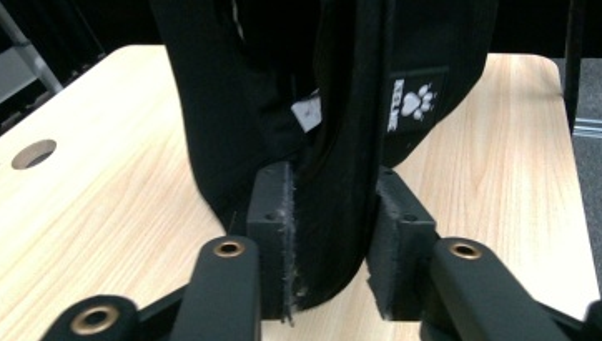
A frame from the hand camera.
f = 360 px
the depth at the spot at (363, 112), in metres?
0.076
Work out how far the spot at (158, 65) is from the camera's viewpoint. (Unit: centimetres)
49.8
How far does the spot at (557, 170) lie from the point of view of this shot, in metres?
0.273
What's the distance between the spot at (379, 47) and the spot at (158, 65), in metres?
0.493
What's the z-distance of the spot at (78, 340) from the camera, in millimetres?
50
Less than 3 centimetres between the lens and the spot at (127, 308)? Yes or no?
no
